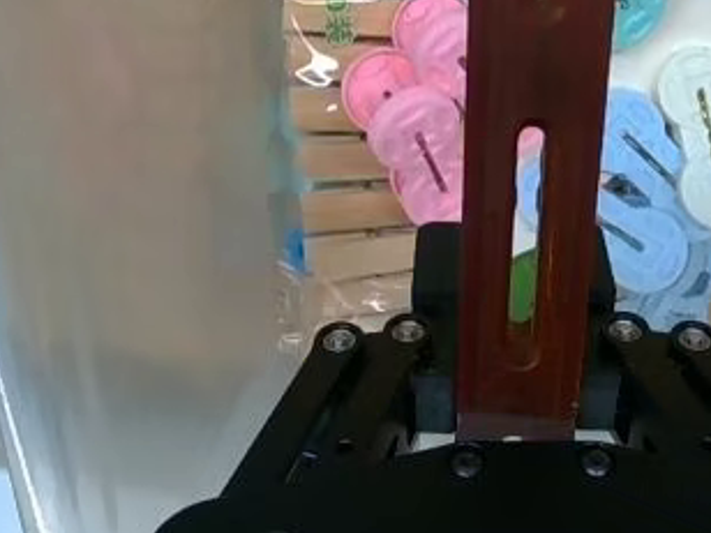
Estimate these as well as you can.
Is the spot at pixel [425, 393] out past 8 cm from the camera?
Yes

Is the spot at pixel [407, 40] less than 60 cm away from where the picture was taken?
Yes

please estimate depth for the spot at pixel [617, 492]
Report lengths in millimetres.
119 mm

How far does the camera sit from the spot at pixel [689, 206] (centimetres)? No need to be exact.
28 cm

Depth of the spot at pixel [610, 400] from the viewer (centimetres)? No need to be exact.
15 cm

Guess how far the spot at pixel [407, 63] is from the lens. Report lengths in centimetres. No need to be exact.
27 cm

